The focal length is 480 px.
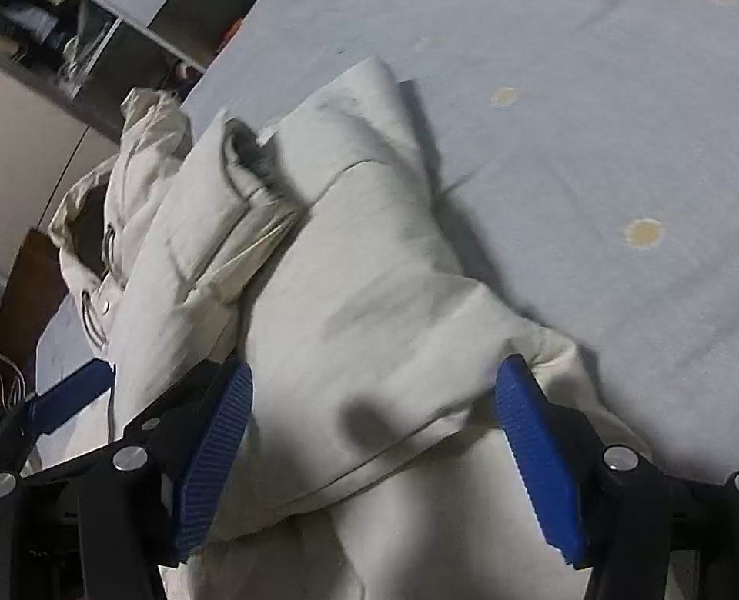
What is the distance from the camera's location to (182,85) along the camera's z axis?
1660mm

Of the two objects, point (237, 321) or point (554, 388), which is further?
point (237, 321)

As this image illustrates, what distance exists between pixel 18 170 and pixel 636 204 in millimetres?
1907

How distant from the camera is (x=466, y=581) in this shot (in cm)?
11.4

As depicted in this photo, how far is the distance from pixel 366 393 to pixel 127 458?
88 mm

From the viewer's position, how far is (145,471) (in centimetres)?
7.4

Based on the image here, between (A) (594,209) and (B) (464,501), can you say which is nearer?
(B) (464,501)

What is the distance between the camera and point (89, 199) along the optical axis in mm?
506

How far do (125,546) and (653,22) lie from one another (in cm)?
25.6

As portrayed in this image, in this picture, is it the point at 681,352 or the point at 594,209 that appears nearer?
the point at 681,352

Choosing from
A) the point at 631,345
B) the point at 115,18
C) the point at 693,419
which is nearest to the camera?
the point at 693,419

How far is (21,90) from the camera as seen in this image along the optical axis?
3.880ft

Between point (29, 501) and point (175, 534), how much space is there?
3.1 centimetres

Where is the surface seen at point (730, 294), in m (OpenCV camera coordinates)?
(0.108, 0.001, 0.113)

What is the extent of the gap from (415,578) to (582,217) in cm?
13.8

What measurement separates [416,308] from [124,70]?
1.941 metres

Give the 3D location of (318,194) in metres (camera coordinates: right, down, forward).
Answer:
(-0.023, -0.046, 0.205)

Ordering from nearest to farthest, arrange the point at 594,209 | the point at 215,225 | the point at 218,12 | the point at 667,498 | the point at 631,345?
the point at 667,498, the point at 631,345, the point at 594,209, the point at 215,225, the point at 218,12

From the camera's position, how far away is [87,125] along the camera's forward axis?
135.5 cm

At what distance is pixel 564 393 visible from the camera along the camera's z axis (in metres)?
0.135

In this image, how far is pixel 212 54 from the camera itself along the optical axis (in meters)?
1.540

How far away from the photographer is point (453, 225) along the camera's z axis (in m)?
0.214

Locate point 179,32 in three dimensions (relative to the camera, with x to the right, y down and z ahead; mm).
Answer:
(-693, -943, 1421)
